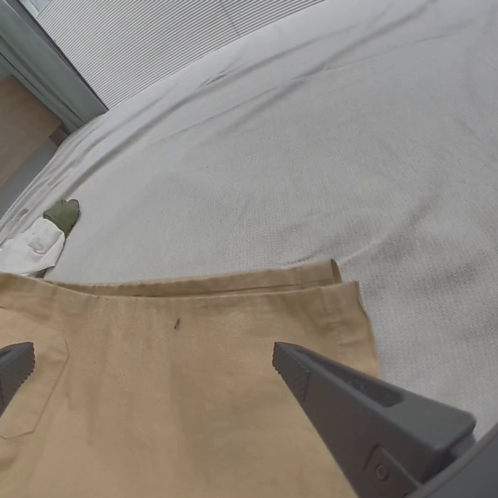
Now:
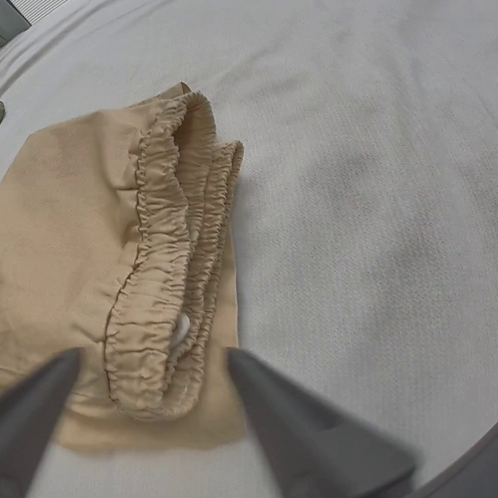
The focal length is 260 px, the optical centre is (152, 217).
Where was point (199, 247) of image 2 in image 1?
moved
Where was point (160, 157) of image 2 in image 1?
moved
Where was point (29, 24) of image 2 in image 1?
[106, 108]
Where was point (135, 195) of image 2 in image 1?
moved
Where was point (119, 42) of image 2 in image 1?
[216, 154]
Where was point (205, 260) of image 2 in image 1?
moved
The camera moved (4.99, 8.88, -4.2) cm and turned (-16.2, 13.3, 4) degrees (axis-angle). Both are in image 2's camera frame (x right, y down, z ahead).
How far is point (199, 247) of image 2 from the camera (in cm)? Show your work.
Same point in image 1: it moved, so can't triangulate
Estimated depth ≈ 12.9 cm
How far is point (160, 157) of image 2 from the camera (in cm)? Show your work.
Same point in image 1: it moved, so can't triangulate
Estimated depth ≈ 12.8 cm
